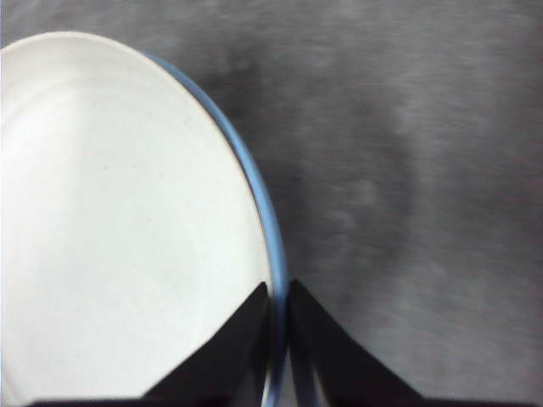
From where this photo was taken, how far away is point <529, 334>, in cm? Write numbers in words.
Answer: seventeen centimetres
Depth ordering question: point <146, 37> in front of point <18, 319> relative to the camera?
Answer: no
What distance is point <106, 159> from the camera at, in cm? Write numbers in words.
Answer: sixteen centimetres
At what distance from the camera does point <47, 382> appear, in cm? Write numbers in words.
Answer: seventeen centimetres
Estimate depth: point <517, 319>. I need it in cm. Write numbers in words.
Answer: seventeen centimetres
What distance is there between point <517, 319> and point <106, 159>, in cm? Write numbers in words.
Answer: nineteen centimetres
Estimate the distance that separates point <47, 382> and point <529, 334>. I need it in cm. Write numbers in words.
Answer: twenty-two centimetres
